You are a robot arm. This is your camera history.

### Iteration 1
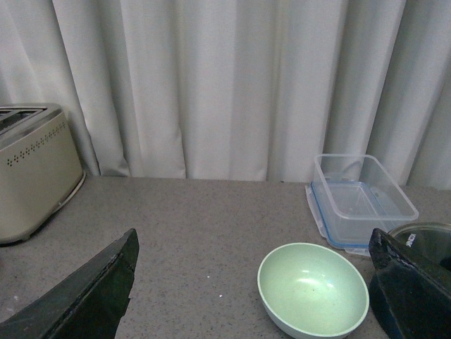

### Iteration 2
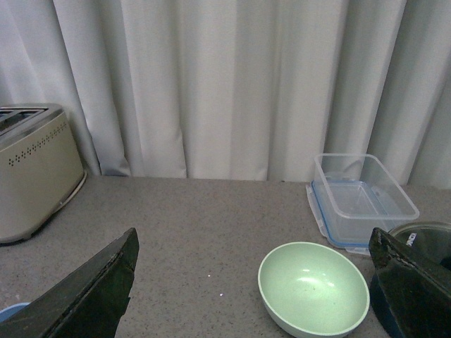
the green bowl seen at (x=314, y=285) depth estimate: 40.8 centimetres
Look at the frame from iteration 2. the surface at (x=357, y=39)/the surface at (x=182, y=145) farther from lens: the surface at (x=182, y=145)
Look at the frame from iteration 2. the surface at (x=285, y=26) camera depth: 51.3 centimetres
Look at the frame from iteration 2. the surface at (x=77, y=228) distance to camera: 52.5 centimetres
